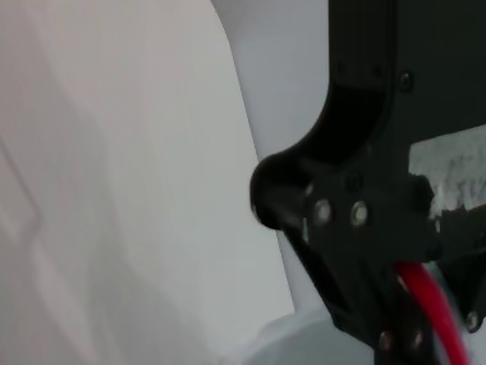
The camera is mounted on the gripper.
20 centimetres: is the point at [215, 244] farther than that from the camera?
yep

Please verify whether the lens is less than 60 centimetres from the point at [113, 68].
yep

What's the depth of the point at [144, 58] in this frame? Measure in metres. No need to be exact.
Close to 0.48 metres.

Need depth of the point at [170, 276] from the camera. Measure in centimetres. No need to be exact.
It's roughly 38 centimetres from the lens.

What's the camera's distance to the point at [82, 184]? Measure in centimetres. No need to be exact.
The point at [82, 184] sits about 32 centimetres away.

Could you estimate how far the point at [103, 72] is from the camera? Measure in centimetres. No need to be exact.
Around 39 centimetres.

